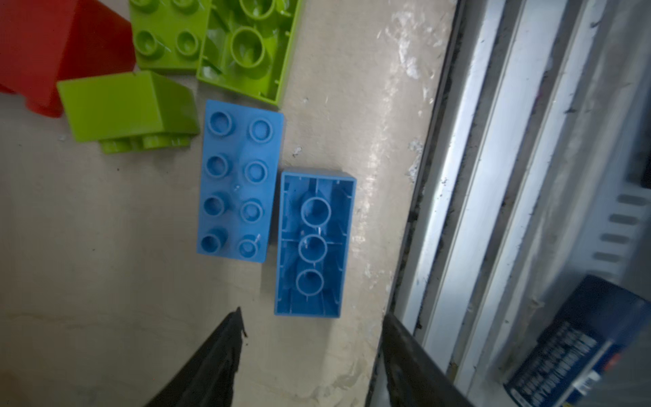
Determine which of the blue brick at pixel [242, 132] and the red lego at pixel [62, 38] is closer to the gripper's fingertips and name it.
=> the blue brick
If the gripper wants to line up with the lime green lego at pixel [130, 111], which way should it move laterally?
=> left
Image-space vertical direction of the red lego at pixel [62, 38] relative to the lime green lego at pixel [130, 111]: up or down?
=> up
